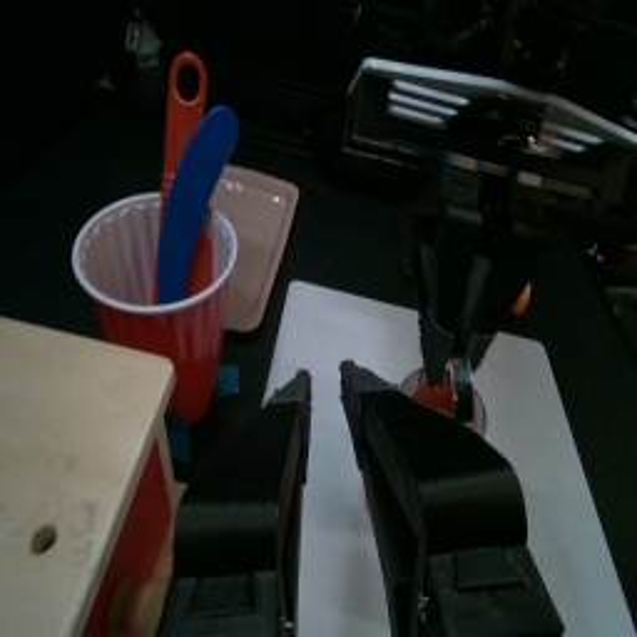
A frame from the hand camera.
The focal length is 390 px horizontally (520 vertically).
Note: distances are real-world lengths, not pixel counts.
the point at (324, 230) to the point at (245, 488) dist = 390 millimeters
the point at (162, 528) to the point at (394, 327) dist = 235 millimeters
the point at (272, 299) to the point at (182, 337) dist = 155 millimeters
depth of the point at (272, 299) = 374 millimeters
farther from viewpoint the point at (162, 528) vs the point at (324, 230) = the point at (324, 230)
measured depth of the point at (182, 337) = 225 millimeters
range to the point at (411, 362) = 350 millimeters
